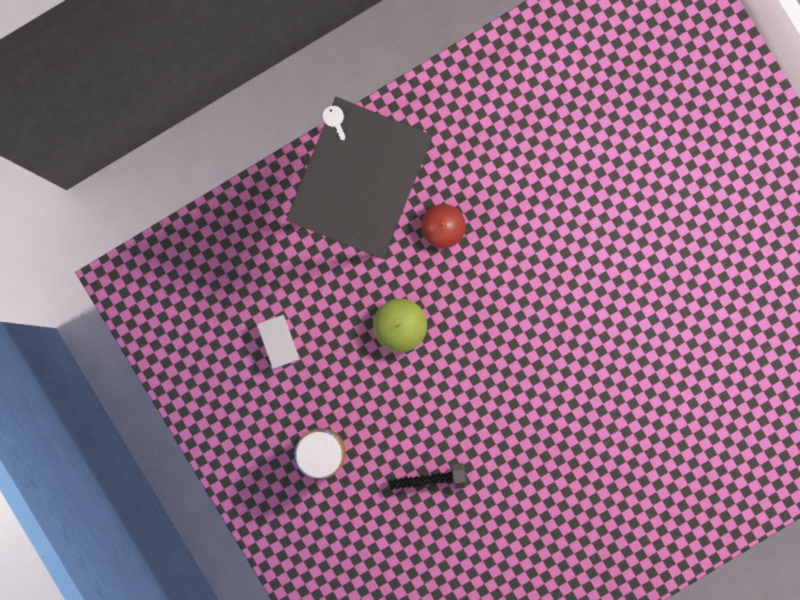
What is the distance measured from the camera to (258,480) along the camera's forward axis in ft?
10.687

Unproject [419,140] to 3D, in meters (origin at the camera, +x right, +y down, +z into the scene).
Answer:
(0.026, -0.213, 3.001)

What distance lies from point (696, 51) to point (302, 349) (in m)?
0.718

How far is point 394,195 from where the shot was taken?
9.840ft

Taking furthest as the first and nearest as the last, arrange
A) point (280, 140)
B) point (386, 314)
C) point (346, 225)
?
point (280, 140)
point (386, 314)
point (346, 225)

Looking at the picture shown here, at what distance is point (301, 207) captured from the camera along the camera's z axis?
3.000m

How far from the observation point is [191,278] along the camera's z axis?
3.267 meters

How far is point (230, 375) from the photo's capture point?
3262mm

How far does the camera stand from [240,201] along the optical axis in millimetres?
3270

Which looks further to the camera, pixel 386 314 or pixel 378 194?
pixel 386 314

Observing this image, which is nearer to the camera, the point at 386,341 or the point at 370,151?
the point at 370,151

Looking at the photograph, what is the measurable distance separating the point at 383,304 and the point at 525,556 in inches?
16.50

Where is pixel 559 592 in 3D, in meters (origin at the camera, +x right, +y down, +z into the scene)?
(0.230, 0.423, 3.250)

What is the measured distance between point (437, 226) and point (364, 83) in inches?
31.48

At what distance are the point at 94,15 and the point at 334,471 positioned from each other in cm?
74.0

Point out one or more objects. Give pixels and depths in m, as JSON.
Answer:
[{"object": "bolt", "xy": [432, 479], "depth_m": 3.234}, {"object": "jar", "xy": [320, 453], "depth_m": 3.138}]

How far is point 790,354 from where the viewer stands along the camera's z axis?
325.9cm

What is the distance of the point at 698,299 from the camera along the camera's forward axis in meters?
3.262
